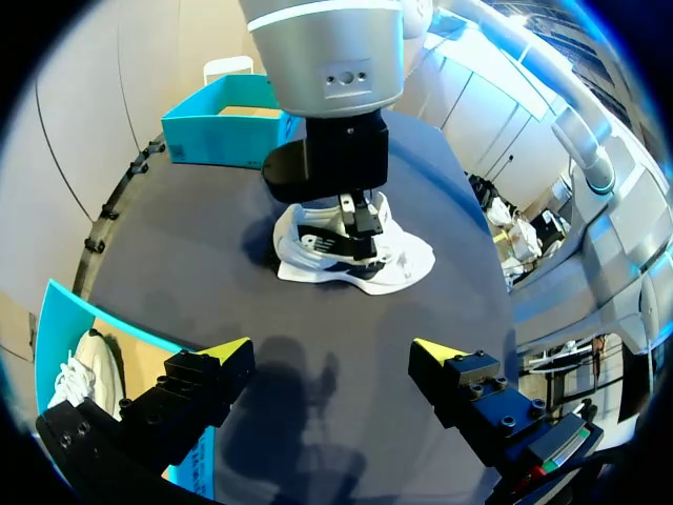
Distance between the spot at (471, 254) and the spot at (445, 290) please
Measure in cm. Reply in plain English.
My estimate is 16.4 cm.
The spot at (149, 226) and the spot at (398, 207): distance in cm? Reply in plain English.
The distance is about 56.1 cm.
what is distance between the spot at (399, 144) and the spot at (372, 73)
Measure in cm. Reply in plain English.
The distance is about 69.4 cm.
